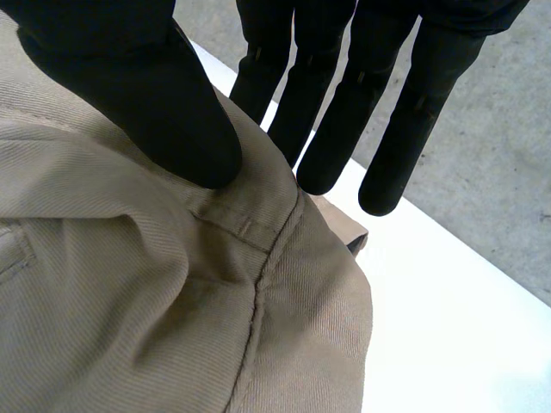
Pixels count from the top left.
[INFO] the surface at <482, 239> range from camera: 22.2 inches
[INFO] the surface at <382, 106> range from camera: 23.4 inches
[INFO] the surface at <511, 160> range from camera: 20.6 inches
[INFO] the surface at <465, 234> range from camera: 22.7 inches
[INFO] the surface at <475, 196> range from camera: 21.9 inches
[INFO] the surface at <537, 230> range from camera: 20.7 inches
